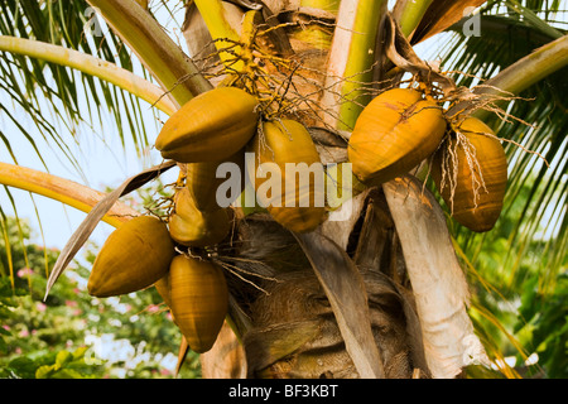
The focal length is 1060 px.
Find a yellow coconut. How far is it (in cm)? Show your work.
Location: (472, 174)
Edges: (467, 119), (477, 231)
Size in the image = sqrt((477 - 467)^2 + (231 - 119)^2) = 112 px
Physical size: about 24.0 cm
Depth = focal length * physical size / size in the image = 1060 * 24.0 / 112 = 227.1 cm
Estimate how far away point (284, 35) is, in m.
2.66
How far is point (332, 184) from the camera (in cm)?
236.0
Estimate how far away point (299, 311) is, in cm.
257.2
